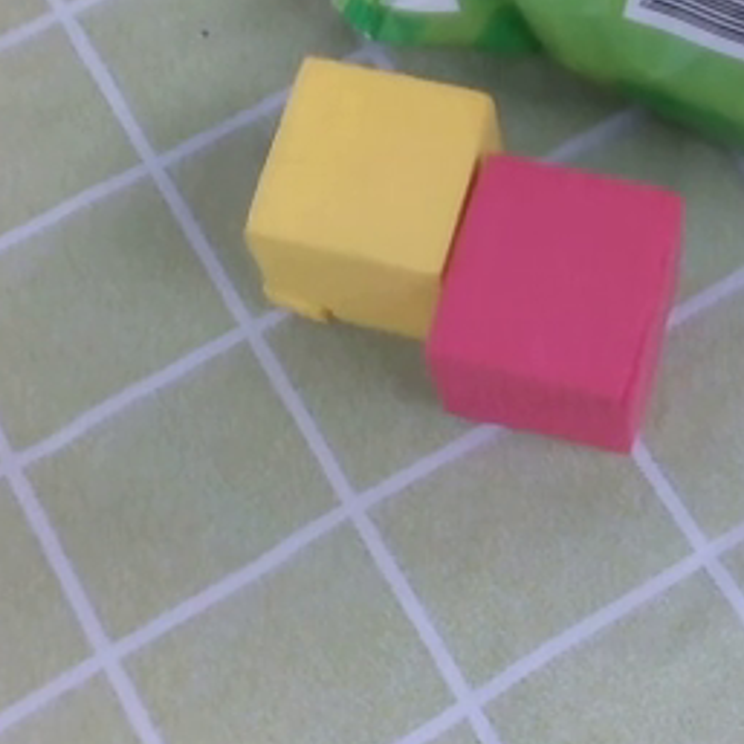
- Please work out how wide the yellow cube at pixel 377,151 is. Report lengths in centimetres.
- 3.6 cm, roughly.
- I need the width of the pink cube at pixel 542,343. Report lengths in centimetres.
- Looks like 3.8 cm.
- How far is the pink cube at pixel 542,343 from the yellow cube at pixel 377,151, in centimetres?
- Approximately 4.7 cm.
